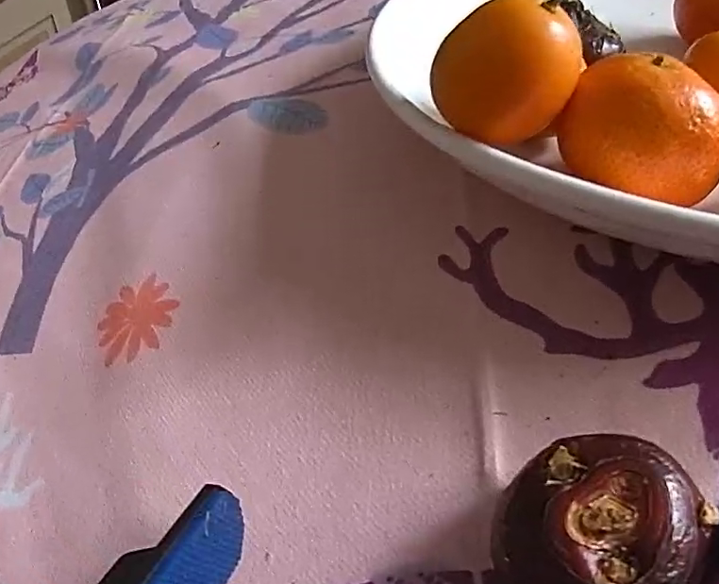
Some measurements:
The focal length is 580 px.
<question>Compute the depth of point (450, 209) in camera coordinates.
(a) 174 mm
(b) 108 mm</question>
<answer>a</answer>
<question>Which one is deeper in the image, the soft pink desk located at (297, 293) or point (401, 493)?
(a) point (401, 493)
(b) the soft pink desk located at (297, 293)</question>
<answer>b</answer>
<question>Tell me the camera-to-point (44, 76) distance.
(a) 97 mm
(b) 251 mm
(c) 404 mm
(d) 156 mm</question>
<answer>c</answer>
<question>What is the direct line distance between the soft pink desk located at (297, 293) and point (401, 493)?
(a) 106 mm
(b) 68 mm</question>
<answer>b</answer>
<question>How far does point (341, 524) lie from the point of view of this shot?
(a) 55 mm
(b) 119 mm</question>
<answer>b</answer>
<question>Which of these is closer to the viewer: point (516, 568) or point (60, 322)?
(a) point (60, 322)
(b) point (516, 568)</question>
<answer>b</answer>
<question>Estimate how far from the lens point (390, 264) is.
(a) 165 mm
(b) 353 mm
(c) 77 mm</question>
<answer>a</answer>
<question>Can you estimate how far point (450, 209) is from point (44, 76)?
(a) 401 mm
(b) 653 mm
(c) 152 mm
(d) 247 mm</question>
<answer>a</answer>
